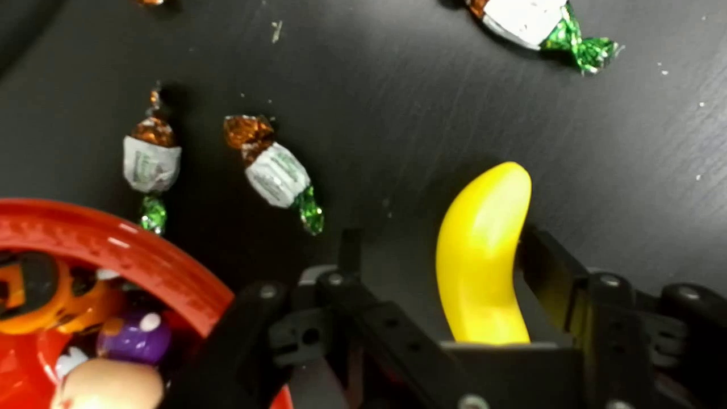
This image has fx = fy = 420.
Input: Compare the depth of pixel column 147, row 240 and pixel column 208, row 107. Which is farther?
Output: Pixel column 208, row 107
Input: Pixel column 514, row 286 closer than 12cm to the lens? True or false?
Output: False
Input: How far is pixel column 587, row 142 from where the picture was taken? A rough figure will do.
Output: 16cm
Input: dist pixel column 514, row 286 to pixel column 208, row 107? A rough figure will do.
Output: 15cm
